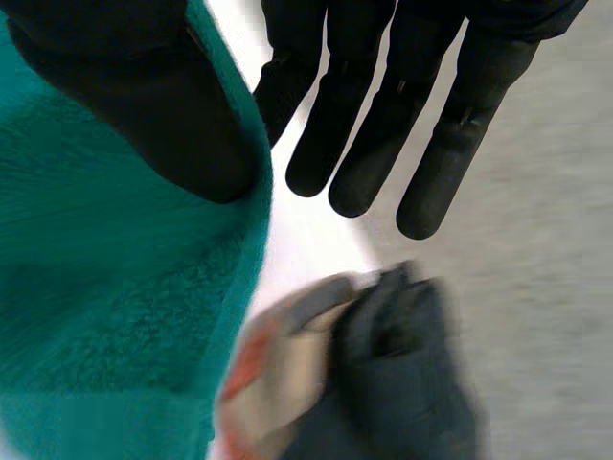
Prompt: What's the depth to the spot at pixel column 595, row 438? Give it in m. Digits only.
Response: 0.596

Prompt: Depth of the spot at pixel column 509, row 420 from the viewer? Give it in m. Digits only.
Response: 0.652

Prompt: Who is nearer to the camera, the spot at pixel column 319, row 377 or the spot at pixel column 495, row 353?
Response: spot at pixel column 319, row 377

Prompt: Quick one: depth of the spot at pixel column 553, row 406? Give it in m. Digits only.
Response: 0.611

Prompt: From this vantage point, how far off is the spot at pixel column 255, row 405? Give it in m. Digits only.
Response: 0.267

Prompt: What's the depth of the spot at pixel column 262, row 337 in this frame? Give it in m. Digits only.
Response: 0.334

Prompt: distance from the spot at pixel column 255, row 405 to the spot at pixel column 553, row 406? Give it in m. Digits only.
Response: 0.586

Prompt: Checking: how far is the spot at pixel column 509, row 420 from the spot at pixel column 495, row 353? Give it in m. Digits only.
Response: 0.132

